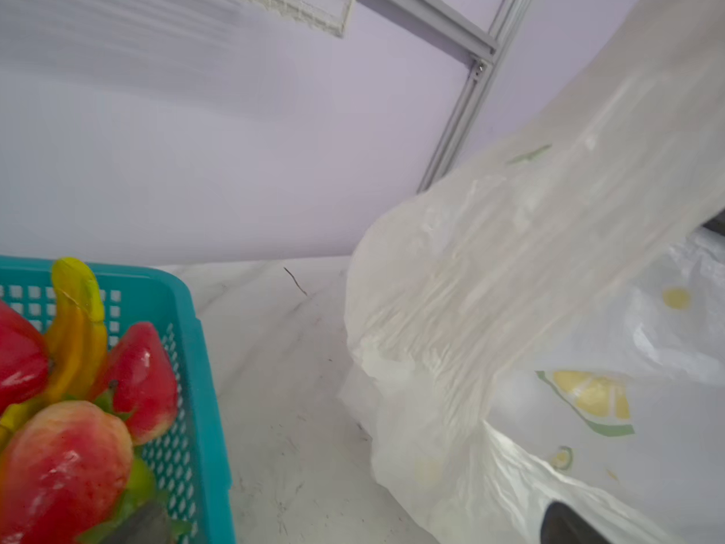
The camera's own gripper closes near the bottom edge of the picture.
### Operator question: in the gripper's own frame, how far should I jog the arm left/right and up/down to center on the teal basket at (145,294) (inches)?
Shift 7.1 inches left and 2.1 inches down.

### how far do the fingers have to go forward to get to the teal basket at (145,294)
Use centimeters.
It's 24.3 centimeters.

